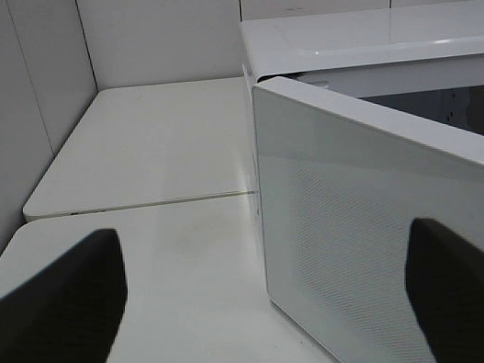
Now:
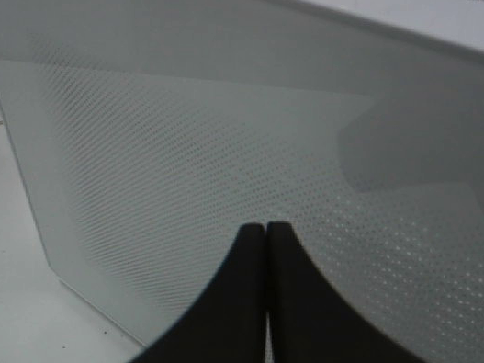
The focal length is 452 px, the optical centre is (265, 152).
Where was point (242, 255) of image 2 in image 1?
on the gripper
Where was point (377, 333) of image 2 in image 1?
on the gripper
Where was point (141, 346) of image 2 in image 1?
[329, 355]
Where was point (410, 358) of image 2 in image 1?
on the gripper
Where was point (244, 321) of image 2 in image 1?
on the gripper
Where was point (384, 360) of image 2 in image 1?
on the gripper
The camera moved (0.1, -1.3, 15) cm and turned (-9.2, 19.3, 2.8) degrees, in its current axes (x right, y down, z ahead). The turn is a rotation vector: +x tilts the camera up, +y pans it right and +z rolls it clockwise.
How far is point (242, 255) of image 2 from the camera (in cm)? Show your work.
Match in image 1: it moves with the camera, so can't triangulate
Depth by eye ≈ 9.8 cm
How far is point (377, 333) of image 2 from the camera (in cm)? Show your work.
Match in image 1: it moves with the camera, so can't triangulate
Depth by eye ≈ 7.1 cm
